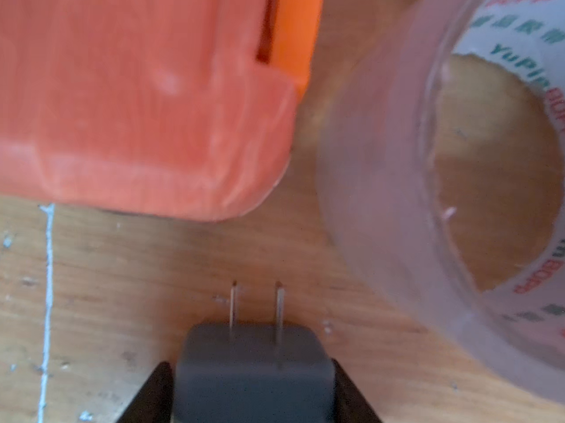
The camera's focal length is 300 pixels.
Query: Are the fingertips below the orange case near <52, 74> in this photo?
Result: Yes.
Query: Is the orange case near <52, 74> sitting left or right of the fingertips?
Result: Left, no doubt.
